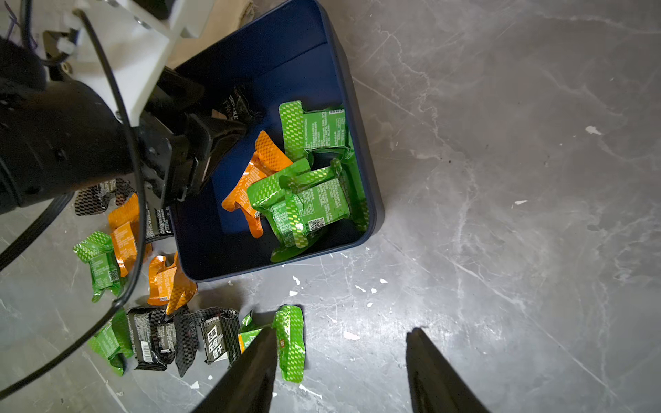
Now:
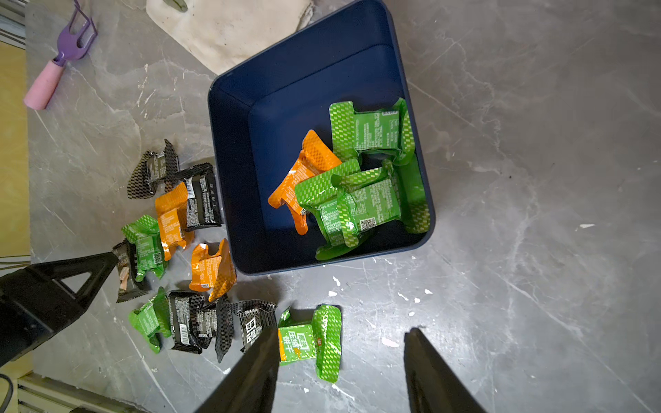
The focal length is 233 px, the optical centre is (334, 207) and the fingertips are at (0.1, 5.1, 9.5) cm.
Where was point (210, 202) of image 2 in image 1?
[164, 211]
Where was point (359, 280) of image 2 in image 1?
[318, 276]
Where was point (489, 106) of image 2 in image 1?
[426, 94]
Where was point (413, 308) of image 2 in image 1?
[371, 299]
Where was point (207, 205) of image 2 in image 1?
[160, 215]
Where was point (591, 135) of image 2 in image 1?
[518, 115]
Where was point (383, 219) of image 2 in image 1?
[332, 218]
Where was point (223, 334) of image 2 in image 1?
[186, 347]
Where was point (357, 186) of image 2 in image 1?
[305, 187]
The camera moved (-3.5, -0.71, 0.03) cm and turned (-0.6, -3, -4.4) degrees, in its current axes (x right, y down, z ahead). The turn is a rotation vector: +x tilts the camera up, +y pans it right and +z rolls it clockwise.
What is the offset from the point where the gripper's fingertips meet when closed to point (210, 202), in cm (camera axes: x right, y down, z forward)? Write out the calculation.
In image 1: (164, 211)
Lens distortion: small
Corrected for the turn = (164, 211) rotated by (0.6, 3, 4.4) degrees = (182, 196)
Disparity in x = 182 - 210 = -28 px
Pixels from centre = 182 - 334 = -152 px
Depth = (focal length × move right - pixels from centre × move ahead) / disparity = (233 × (-3.5) - (-152) × 0.03) / (-28) = (-815.5 - (-4.56)) / (-28) = -810.94 / (-28) = 29.0 cm
Right of the camera ≈ -15.6 cm
Down from the camera ≈ -0.6 cm
From the fingertips = (right, down, depth) - fingertips = (-15.6, -0.6, 29.0) - (0.1, 5.1, 9.5) = (-15.7, -5.7, 19.5) cm
Is that point where the fingertips would close? no
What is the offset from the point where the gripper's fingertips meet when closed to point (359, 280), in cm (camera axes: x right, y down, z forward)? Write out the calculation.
In image 1: (318, 276)
Lens distortion: small
Corrected for the turn = (318, 276) rotated by (0.6, 3, 4.4) degrees = (325, 272)
Disparity in x = 325 - 359 = -34 px
Pixels from centre = 325 - 334 = -9 px
Depth = (focal length × move right - pixels from centre × move ahead) / disparity = (233 × (-3.5) - (-9) × 0.03) / (-34) = (-815.5 - (-0.27)) / (-34) = -815.23 / (-34) = 24.0 cm
Right of the camera ≈ 2.6 cm
Down from the camera ≈ 7.0 cm
From the fingertips = (right, down, depth) - fingertips = (2.6, 7.0, 24.0) - (0.1, 5.1, 9.5) = (2.5, 1.9, 14.5) cm
Is that point where the fingertips would close? no
